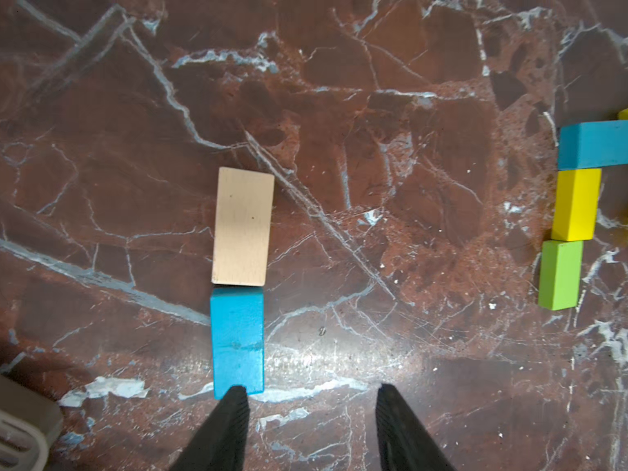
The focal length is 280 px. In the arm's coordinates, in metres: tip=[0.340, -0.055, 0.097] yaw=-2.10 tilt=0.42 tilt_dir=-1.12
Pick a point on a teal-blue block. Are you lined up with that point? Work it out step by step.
Teal-blue block: pixel (236, 303)
Spot straight below the gripper: (280, 311)
Error right in the picture ≈ -0.026 m
Error up in the picture ≈ 0.011 m
Picture right, in the arm's axes = (cos(yaw), sin(yaw)) = (cos(-2.10), sin(-2.10)) = (-0.505, -0.863)
Picture up, in the arm's axes = (-sin(yaw), cos(yaw)) = (0.863, -0.505)
Move = error right × picture right + error up × picture up = -0.026 × (-0.505, -0.863) + 0.011 × (0.863, -0.505) = (0.023, 0.017) m
Target = tip + move = (0.340, -0.055) + (0.023, 0.017) = (0.363, -0.038) m
Length of the move = √(0.023² + 0.017²) = 0.029 m
Lined up (within 0.02 m)? 0.029 ≥ 0.02, so no
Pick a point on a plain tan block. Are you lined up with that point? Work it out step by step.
Plain tan block: pixel (244, 198)
Spot straight below the gripper: (280, 311)
Error right in the picture ≈ -0.020 m
Error up in the picture ≈ 0.066 m
Picture right, in the arm's axes = (cos(yaw), sin(yaw)) = (cos(-2.10), sin(-2.10)) = (-0.505, -0.863)
Picture up, in the arm's axes = (-sin(yaw), cos(yaw)) = (0.863, -0.505)
Move = error right × picture right + error up × picture up = -0.020 × (-0.505, -0.863) + 0.066 × (0.863, -0.505) = (0.067, -0.016) m
Target = tip + move = (0.340, -0.055) + (0.067, -0.016) = (0.407, -0.071) m
Length of the move = √(0.067² + (-0.016)²) = 0.069 m
Lined up (within 0.02 m)? 0.069 ≥ 0.02, so no
